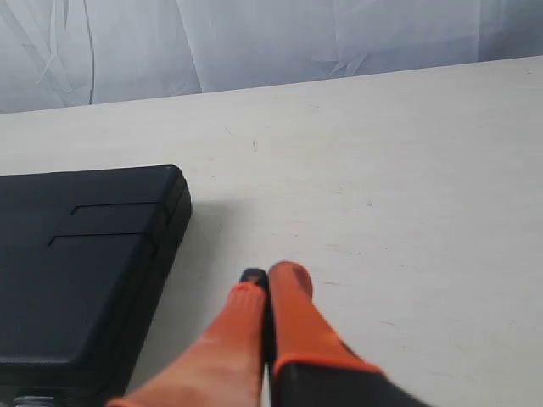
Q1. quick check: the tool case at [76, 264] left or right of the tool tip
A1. Looks like left.

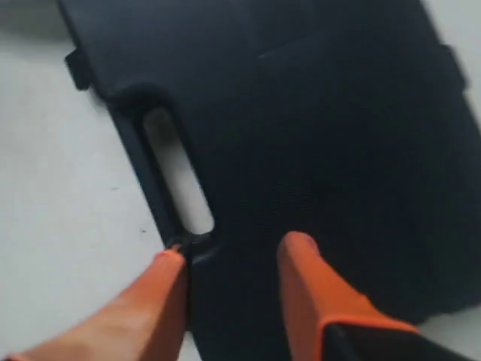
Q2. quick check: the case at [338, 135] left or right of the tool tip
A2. Looks like right.

